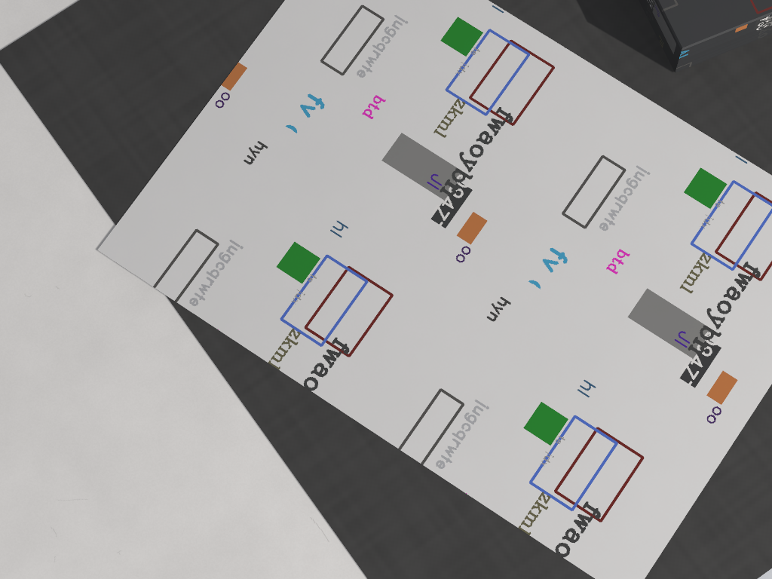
Give the depth of the spot at 567,400 relative to the camera.
A: 48.8 cm
B: 73.7 cm
C: 111.2 cm
=> C
Give the depth of the spot at 540,345 relative to the camera.
A: 20.5 cm
B: 36.1 cm
C: 112.0 cm
D: 63.6 cm
=> C
How far off is the spot at 702,173 from whoever took this picture?
A: 51.8 cm
B: 114.5 cm
C: 77.0 cm
=> B
